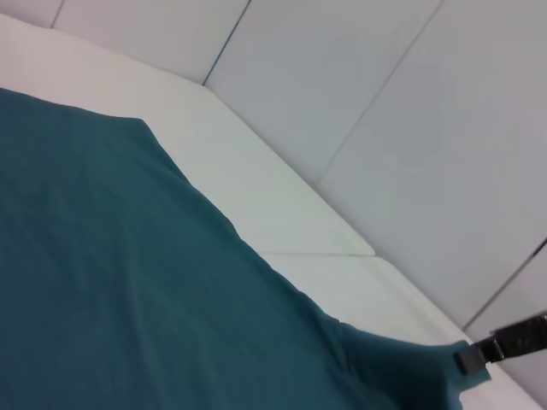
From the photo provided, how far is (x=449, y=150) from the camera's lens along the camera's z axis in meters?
0.88

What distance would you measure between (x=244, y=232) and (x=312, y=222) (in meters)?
0.22

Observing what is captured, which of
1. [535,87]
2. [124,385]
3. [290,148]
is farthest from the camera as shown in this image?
[290,148]

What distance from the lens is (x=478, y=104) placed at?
0.85 metres

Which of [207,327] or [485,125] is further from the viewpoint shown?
[485,125]

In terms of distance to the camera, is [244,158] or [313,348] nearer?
[313,348]

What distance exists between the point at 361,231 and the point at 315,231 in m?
0.16

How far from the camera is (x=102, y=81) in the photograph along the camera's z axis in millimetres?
832

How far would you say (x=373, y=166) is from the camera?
0.96 m

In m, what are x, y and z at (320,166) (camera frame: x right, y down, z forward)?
(0.105, -0.083, 1.026)

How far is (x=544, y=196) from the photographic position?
0.79 m

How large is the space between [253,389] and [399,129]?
63.4 centimetres

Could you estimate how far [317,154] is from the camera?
1.03 metres

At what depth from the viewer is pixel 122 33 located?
3.254ft

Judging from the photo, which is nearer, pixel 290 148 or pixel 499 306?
pixel 499 306

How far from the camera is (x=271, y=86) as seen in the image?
110.7 cm

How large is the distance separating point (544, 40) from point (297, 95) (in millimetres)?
449

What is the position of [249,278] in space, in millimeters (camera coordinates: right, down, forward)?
(-20, 77, 574)

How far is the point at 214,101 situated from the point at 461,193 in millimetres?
560

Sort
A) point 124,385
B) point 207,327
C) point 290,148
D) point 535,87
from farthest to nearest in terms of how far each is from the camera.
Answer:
1. point 290,148
2. point 535,87
3. point 207,327
4. point 124,385

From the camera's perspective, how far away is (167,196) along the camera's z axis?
624mm

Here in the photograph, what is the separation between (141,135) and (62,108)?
109mm

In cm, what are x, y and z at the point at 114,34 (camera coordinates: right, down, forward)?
(-28.7, -32.6, 98.2)
